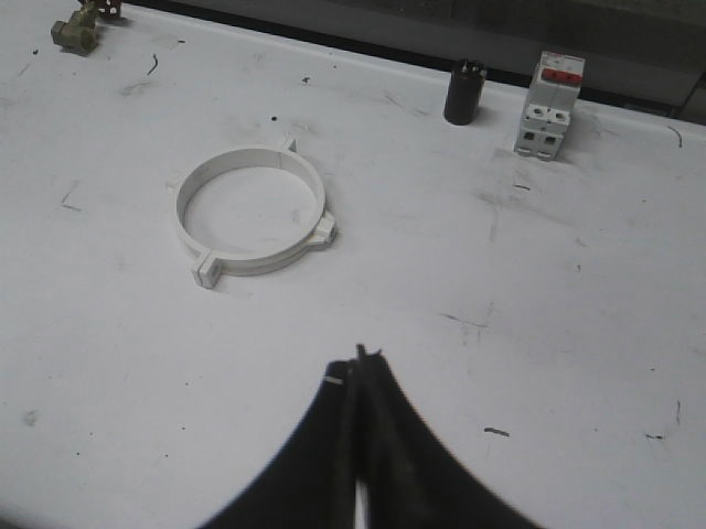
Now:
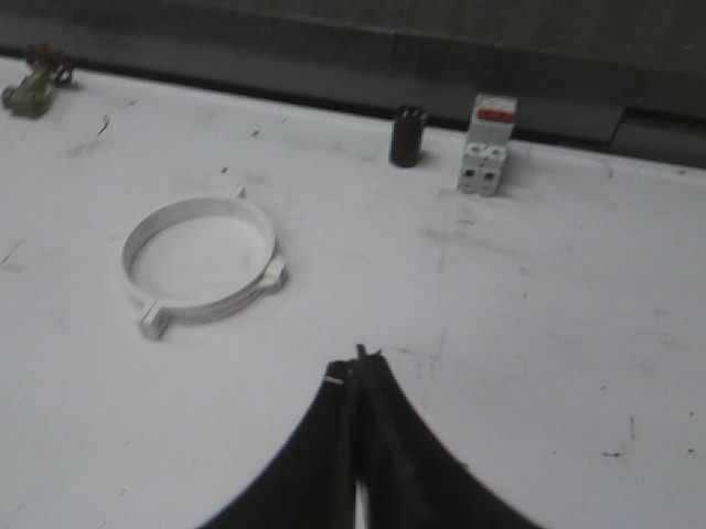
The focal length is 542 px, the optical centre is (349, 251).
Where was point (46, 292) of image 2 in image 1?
[103, 236]
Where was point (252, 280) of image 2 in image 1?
[302, 237]
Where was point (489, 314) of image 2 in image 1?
[539, 286]
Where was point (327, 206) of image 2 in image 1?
[378, 163]
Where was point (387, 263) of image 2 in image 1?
[438, 227]
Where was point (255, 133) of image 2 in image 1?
[305, 80]
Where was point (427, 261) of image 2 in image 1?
[478, 227]
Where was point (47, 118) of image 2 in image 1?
[97, 55]
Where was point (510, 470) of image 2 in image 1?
[551, 443]
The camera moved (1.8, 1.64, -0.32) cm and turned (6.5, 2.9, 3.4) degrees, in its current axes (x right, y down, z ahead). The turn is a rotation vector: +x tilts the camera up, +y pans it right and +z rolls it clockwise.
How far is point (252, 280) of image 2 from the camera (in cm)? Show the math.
Same point in image 1: (302, 237)
Lens distortion: small
Without the rotation = (302, 237) rotated by (-6.5, -2.9, -3.4) degrees = (275, 302)
Parallax in x = 275 - 252 = 23 px
Pixels from centre = 275 - 349 = -74 px
Depth = (focal length × move right - pixels from centre × move ahead) / parallax = (542 × 1.8 - (-74) × (-0.32)) / 23 = (975.6 - 23.68) / 23 = 951.92 / 23 = 41.4 cm
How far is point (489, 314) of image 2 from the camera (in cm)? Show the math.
Same point in image 1: (539, 286)
Lens distortion: small
Without the rotation = (539, 286) rotated by (-6.5, -2.9, -3.4) degrees = (514, 337)
Parallax in x = 514 - 489 = 25 px
Pixels from centre = 514 - 349 = 165 px
Depth = (focal length × move right - pixels from centre × move ahead) / parallax = (542 × 1.8 - 165 × (-0.32)) / 25 = (975.6 - (-52.8)) / 25 = 1028.4 / 25 = 41.1 cm
